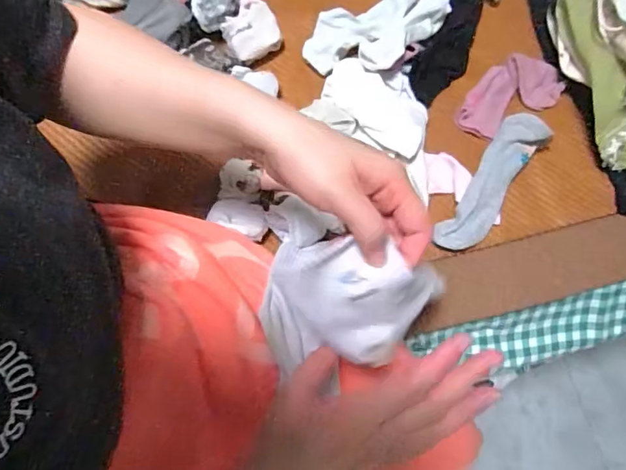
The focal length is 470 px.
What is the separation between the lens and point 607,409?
3.198ft

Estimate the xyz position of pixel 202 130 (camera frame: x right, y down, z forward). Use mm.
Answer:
(-77, -74, 337)

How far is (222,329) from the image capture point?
16.59 inches

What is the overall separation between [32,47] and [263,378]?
302 millimetres

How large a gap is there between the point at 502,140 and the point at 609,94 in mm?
134

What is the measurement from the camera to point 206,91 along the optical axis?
320mm

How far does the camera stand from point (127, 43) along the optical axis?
0.35m

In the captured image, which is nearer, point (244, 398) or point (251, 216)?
point (244, 398)

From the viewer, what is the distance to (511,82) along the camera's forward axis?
0.61m

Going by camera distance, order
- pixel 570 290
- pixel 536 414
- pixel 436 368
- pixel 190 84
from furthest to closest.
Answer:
pixel 536 414, pixel 570 290, pixel 190 84, pixel 436 368

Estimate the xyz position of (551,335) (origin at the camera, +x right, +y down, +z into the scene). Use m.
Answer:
(0.290, 0.122, 0.561)

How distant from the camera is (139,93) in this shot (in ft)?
1.11

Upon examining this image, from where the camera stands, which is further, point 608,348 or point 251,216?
point 608,348

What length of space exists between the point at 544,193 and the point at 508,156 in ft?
0.23

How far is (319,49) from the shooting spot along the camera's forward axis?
617mm

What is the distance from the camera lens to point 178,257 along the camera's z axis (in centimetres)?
40.9

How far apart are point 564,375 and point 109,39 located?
1036 mm

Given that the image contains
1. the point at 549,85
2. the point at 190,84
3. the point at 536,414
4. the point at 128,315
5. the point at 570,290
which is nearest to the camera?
the point at 190,84

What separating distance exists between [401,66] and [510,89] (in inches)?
5.77

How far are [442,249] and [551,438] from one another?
675 mm

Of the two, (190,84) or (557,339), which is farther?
(557,339)

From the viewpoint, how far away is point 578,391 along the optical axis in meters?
0.98

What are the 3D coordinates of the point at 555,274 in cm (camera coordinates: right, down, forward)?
(28.0, 4.6, 53.3)
